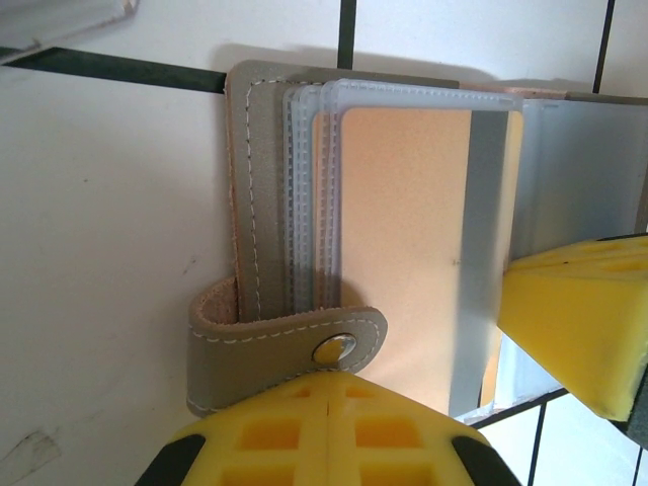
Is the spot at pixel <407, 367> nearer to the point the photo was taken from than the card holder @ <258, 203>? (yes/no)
no
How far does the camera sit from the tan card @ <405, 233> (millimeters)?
91mm
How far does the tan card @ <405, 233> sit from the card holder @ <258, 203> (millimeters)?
34mm
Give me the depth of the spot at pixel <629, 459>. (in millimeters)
208mm
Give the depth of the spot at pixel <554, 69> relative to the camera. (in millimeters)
122mm
